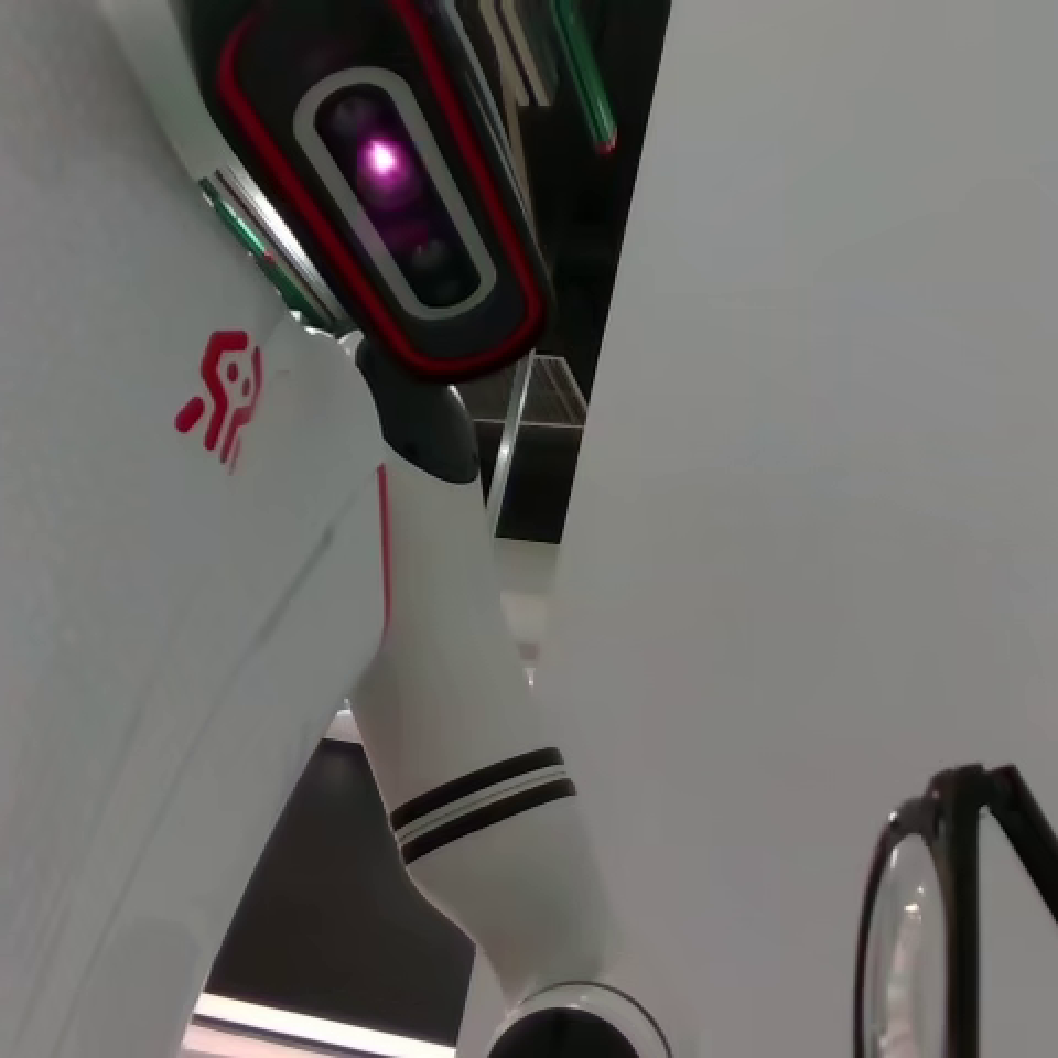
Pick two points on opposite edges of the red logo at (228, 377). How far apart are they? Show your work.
Physical span ≈ 2.5 cm
Edge pixels: (205, 442), (244, 334)
Span in the image = √((244 - 205)² + (442 - 334)²) = 115 px
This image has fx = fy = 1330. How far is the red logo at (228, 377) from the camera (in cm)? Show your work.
Depth = focal length · physical span / span in the image = 1330 · 2.5 / 115 = 28.9 cm
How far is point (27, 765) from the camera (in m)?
0.252
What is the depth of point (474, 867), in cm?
46.9
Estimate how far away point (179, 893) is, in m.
0.323
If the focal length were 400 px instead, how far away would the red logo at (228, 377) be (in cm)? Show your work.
Depth = focal length · physical span / span in the image = 400 · 2.5 / 115 = 8.7 cm
